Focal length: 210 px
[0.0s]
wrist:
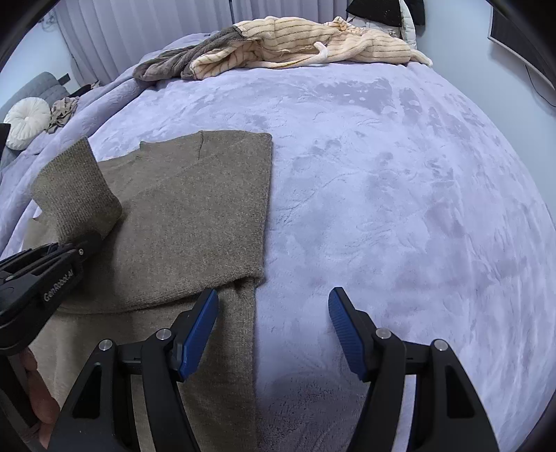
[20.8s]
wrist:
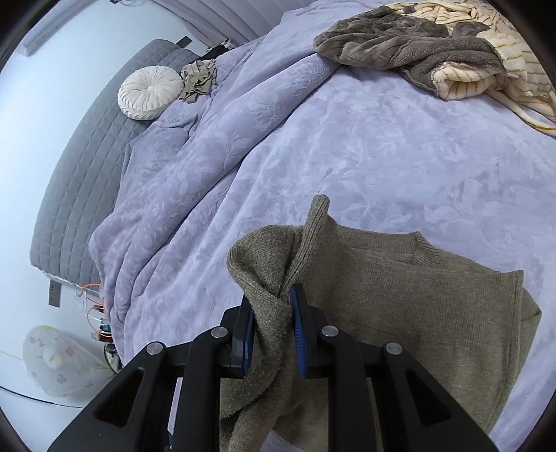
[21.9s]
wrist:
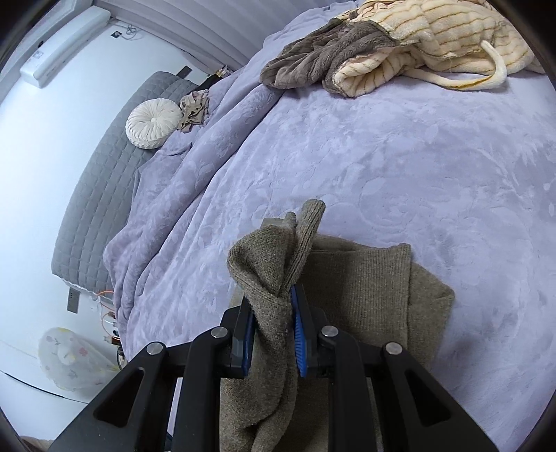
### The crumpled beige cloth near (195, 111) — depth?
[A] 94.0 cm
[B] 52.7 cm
[A]

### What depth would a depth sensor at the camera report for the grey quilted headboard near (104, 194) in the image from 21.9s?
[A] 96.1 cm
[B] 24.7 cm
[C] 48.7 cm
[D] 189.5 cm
[A]

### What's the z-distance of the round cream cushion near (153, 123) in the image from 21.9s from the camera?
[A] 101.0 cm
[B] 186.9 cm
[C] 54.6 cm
[A]

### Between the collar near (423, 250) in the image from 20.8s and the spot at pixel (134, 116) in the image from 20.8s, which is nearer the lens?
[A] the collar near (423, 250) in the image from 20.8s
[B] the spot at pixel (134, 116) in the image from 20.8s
[A]

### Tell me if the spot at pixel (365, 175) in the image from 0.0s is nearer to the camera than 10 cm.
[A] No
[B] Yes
[A]

